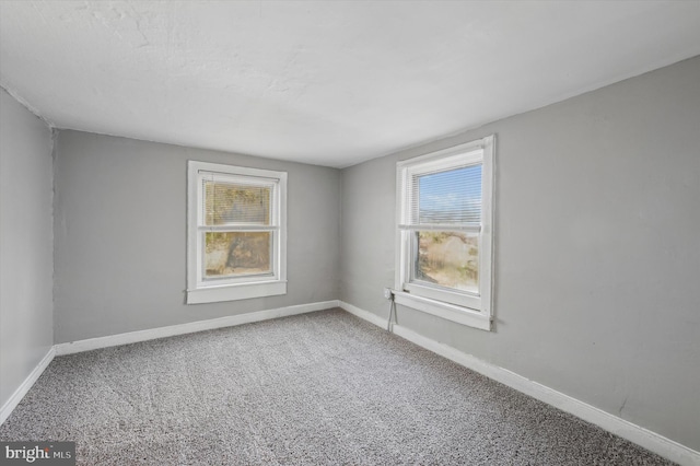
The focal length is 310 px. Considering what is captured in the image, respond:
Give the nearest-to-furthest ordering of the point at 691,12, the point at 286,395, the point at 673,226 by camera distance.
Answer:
1. the point at 691,12
2. the point at 673,226
3. the point at 286,395

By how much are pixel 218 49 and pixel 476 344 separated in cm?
277

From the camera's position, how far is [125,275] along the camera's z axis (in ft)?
10.1

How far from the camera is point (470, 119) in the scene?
248 cm

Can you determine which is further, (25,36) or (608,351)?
(608,351)

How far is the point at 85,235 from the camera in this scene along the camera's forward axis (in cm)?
289

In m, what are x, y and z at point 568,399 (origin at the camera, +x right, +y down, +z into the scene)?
(1.45, 1.11, 2.03)

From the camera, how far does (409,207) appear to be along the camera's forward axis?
340 cm

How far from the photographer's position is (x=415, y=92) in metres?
2.02

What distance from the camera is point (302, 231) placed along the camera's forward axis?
415 cm

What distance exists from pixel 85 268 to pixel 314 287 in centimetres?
247

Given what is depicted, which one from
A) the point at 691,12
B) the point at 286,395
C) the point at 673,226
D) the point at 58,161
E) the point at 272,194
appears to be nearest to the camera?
the point at 691,12

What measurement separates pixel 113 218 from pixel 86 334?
3.70ft

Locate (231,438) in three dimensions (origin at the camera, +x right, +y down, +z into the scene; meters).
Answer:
(-0.68, 1.18, 1.75)

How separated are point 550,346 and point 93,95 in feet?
11.9

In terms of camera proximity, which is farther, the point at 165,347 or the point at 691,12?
the point at 165,347

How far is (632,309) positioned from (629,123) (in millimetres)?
1083

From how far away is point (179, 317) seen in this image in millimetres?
3357

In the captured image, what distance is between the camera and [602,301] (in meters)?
1.89

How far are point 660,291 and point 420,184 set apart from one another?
208 centimetres

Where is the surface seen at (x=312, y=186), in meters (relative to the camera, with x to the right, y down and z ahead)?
(-0.52, -0.64, 4.21)

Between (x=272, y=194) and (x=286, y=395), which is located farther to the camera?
(x=272, y=194)

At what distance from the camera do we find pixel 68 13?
1.28 meters
